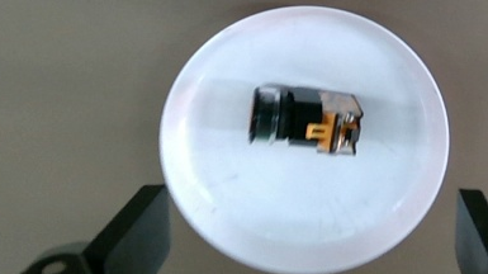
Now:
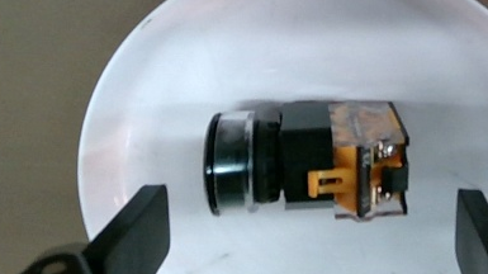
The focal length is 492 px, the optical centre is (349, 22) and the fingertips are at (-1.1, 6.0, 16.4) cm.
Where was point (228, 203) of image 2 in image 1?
[260, 137]
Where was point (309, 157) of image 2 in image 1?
[309, 117]
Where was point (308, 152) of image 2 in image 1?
[309, 114]
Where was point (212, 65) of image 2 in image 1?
[251, 59]
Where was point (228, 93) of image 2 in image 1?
[257, 76]
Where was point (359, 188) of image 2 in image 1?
[333, 136]
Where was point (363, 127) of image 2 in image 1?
[338, 105]
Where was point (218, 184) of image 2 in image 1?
[259, 125]
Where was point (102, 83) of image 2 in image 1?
[191, 60]
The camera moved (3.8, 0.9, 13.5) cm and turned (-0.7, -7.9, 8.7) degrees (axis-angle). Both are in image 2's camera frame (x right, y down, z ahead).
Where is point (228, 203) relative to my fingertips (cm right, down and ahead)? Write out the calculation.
Same point in image 1: (260, 137)
Lens distortion: small
Corrected for the turn = (260, 137) rotated by (0.7, 7.9, -8.7) degrees = (346, 136)
Parallax in x = 346 − 228 = 118 px
Pixels from centre = 346 − 349 = -3 px
Depth = (focal length × move right − pixels from centre × move ahead) / parallax = (492 × 3.8 − (-3) × 13.5) / 118 = (1869.6 − (-40.5)) / 118 = 1910.1 / 118 = 16.2 cm
Right of the camera = (x − centre x) × depth / focal length = (228 − 349) × 16.2 / 492 = -4.0 cm
Down from the camera = (y − centre y) × depth / focal length = (203 − 22) × 16.2 / 492 = 6.0 cm
From the fingertips = (right, down, depth) − fingertips = (-4.0, 6.0, 16.2) − (-1.1, 6.0, 16.4) = (-2.9, 0.0, -0.2) cm
If I closed now, would that point be between the fingertips? maybe
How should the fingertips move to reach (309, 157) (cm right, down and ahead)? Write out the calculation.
Same point in image 1: (309, 117)
Lens distortion: small
Corrected for the turn = (309, 117) rotated by (0.7, 7.9, -8.7) degrees = (391, 111)
Parallax in x = 391 − 309 = 82 px
Pixels from centre = 391 − 349 = 42 px
Depth = (focal length × move right − pixels from centre × move ahead) / parallax = (492 × 3.8 − 42 × 13.5) / 82 = (1869.6 − 567) / 82 = 1302.6 / 82 = 15.9 cm
Right of the camera = (x − centre x) × depth / focal length = (309 − 349) × 15.9 / 492 = -1.3 cm
Down from the camera = (y − centre y) × depth / focal length = (157 − 22) × 15.9 / 492 = 4.4 cm
From the fingertips = (right, down, depth) − fingertips = (-1.3, 4.4, 15.9) − (-1.1, 6.0, 16.4) = (-0.2, -1.6, -0.5) cm
If I closed now, would that point be between the fingertips? maybe
